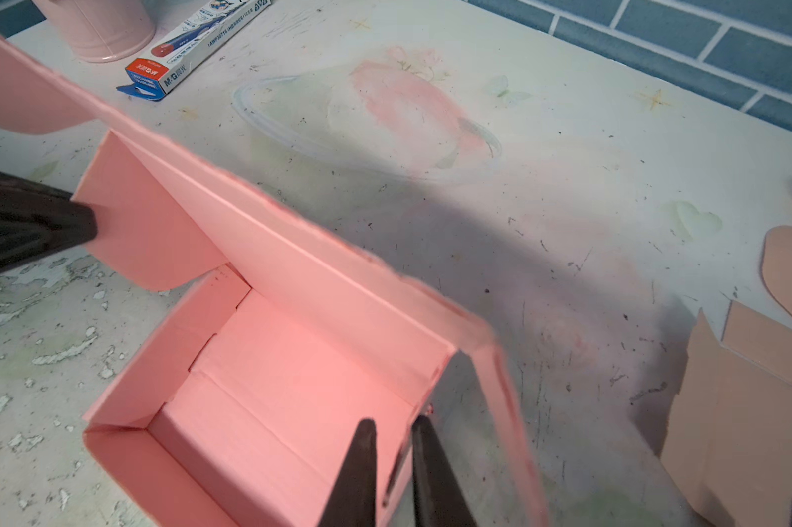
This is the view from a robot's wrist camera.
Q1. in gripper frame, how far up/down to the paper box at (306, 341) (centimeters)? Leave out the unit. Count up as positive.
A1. -6.9

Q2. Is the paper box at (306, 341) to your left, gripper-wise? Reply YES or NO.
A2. YES

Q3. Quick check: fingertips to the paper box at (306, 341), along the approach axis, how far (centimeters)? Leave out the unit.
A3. 11.1

